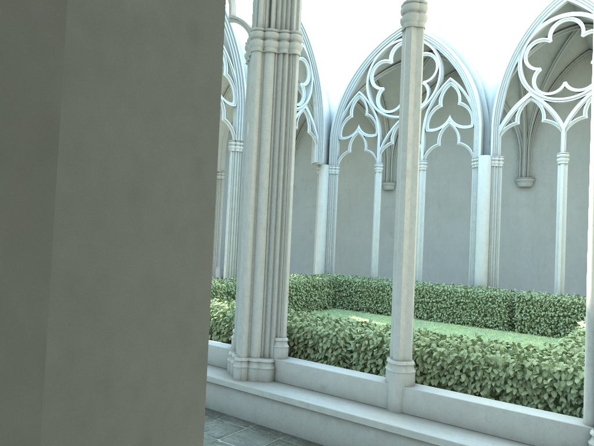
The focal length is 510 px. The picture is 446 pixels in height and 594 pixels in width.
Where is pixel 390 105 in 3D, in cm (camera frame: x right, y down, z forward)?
(326, -411, 1802)

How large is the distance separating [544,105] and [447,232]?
624 centimetres

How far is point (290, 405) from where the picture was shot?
486cm

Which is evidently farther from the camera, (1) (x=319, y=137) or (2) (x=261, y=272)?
(1) (x=319, y=137)

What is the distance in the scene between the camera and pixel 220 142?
17703 millimetres

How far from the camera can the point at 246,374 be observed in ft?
17.5

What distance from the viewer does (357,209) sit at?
63.6 ft

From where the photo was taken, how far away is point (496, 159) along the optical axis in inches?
486

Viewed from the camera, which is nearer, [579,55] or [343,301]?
[343,301]

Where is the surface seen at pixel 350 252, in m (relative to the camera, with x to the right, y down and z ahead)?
(2.01, 1.11, 19.46)

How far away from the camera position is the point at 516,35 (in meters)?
13.8

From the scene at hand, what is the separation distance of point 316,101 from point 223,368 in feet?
33.5

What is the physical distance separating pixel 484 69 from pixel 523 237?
5560 millimetres

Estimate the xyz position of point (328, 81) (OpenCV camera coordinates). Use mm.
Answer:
(999, -4565, 16556)

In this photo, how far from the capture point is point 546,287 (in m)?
15.4

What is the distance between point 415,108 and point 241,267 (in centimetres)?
237

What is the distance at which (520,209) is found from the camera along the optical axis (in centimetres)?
1600

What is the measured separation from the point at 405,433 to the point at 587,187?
13.5m

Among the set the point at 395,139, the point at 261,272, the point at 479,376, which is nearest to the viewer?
the point at 479,376

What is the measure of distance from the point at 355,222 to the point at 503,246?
5417mm

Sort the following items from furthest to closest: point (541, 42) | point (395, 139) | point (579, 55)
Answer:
point (395, 139)
point (579, 55)
point (541, 42)

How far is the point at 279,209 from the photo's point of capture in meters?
5.44
